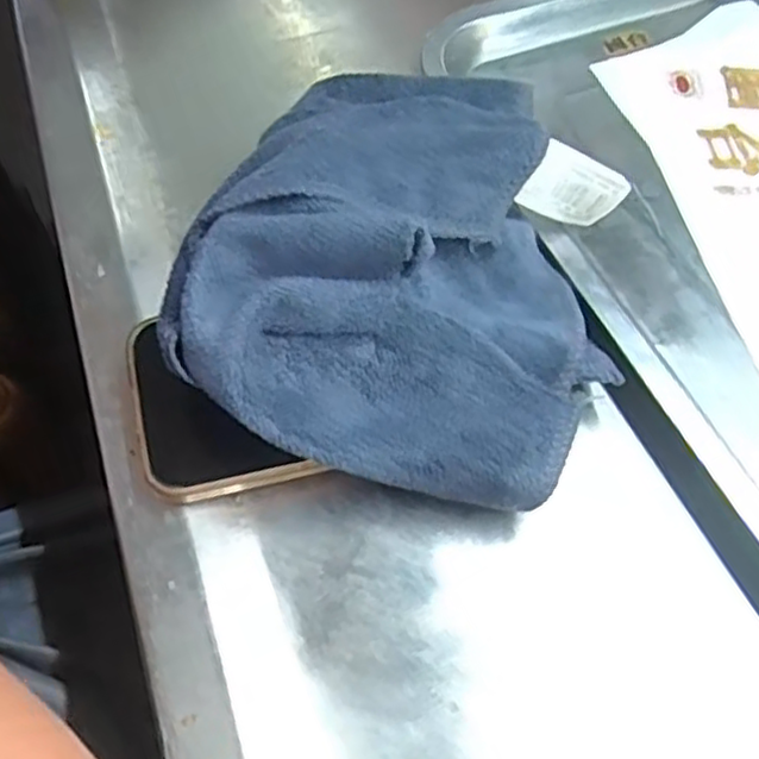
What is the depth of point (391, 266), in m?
0.27
